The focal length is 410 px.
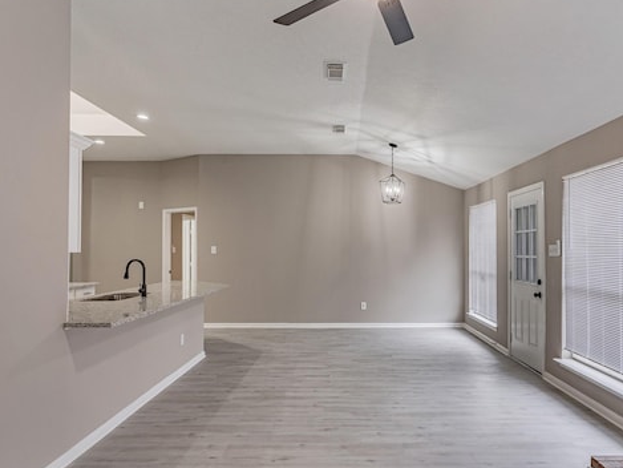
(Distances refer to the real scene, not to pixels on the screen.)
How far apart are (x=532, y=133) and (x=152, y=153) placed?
5718 millimetres

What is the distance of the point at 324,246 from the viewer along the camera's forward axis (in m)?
6.94

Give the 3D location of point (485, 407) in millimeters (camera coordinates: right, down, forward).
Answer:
(1485, 1479, 3371)

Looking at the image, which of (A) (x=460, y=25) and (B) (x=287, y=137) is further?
(B) (x=287, y=137)

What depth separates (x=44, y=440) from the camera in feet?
8.27

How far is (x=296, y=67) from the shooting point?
11.9 feet

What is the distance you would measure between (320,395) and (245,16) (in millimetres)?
3140

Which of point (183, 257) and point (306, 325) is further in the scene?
point (183, 257)

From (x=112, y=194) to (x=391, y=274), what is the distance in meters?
5.02

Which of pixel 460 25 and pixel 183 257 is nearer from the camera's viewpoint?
pixel 460 25

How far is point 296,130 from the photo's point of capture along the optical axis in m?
5.63

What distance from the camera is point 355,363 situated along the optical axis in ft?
15.8

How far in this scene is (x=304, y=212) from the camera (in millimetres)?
7000

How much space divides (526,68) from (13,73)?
3.17 m

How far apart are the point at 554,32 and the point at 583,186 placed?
163cm

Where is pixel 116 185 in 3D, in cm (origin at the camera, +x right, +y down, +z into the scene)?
(-336, -83, 758)

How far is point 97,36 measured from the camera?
3321 millimetres

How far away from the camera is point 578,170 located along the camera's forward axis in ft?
11.4

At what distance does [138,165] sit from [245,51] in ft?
16.0

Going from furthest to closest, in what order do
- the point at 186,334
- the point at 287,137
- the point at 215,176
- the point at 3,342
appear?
the point at 215,176 > the point at 287,137 > the point at 186,334 > the point at 3,342

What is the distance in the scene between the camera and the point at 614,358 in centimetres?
305

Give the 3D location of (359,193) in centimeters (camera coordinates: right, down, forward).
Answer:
(82, -68, 697)

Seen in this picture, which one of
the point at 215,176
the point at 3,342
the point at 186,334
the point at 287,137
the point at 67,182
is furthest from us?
the point at 215,176
